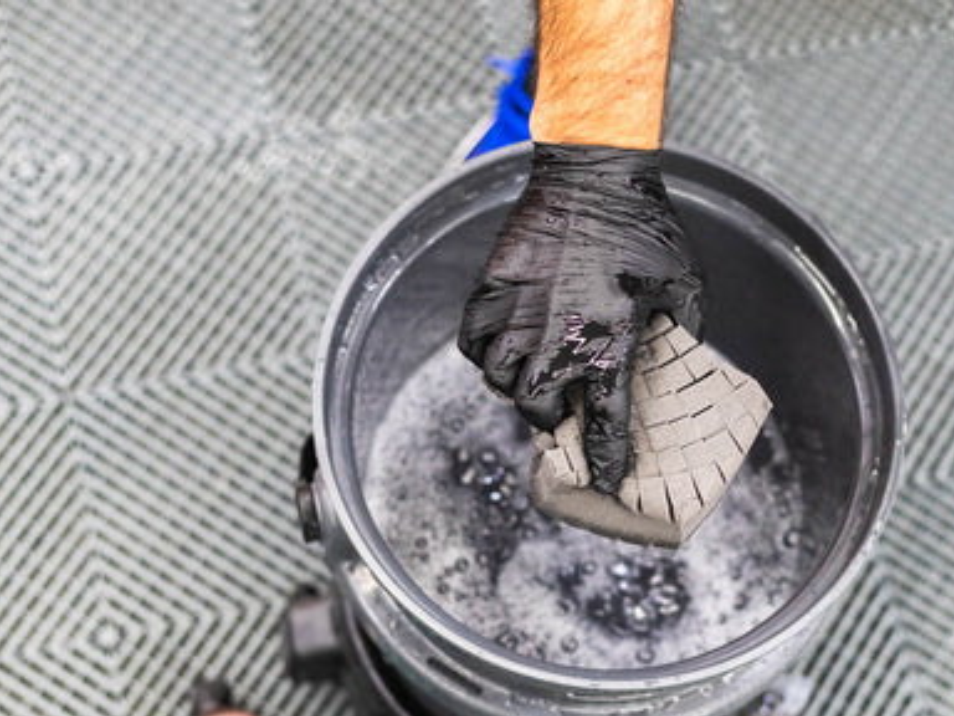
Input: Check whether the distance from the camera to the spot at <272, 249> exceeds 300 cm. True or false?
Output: False.
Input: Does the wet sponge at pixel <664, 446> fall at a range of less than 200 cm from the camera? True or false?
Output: True.
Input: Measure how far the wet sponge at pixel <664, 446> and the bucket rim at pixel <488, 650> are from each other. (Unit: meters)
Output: Roughly 0.133 m.
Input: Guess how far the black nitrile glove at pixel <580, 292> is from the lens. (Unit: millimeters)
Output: Roughly 1018 mm.
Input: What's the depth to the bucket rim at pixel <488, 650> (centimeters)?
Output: Roughly 101.7 cm.
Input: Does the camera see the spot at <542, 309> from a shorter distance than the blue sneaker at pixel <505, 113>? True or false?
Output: True.
